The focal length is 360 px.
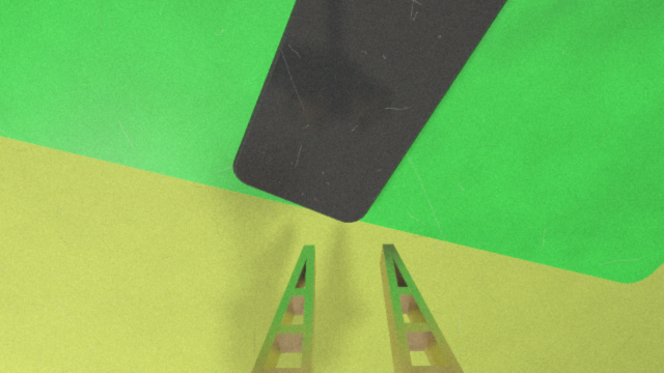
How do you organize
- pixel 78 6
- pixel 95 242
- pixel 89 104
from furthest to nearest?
1. pixel 95 242
2. pixel 89 104
3. pixel 78 6

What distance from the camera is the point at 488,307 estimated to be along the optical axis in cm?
25.6

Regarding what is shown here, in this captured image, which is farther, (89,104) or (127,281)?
(127,281)

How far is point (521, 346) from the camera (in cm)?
28.0

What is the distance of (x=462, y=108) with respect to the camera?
178 millimetres

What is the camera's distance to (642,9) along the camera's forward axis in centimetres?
15.5

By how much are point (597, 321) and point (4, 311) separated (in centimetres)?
42.5

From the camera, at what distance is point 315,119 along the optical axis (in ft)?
0.563

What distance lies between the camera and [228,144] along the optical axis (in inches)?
7.38

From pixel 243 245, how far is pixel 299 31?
0.432ft

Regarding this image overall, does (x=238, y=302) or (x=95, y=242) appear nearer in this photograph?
(x=95, y=242)

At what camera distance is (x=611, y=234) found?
0.220 metres

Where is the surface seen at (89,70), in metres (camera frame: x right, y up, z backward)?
(-0.112, 0.053, -0.168)

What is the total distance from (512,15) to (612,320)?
23.9 centimetres

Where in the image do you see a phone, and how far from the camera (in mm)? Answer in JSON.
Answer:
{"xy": [354, 96], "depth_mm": 166}

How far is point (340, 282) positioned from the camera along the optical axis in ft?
0.795

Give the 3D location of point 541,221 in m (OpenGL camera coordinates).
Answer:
(0.123, -0.021, -0.214)

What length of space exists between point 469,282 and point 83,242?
0.813ft
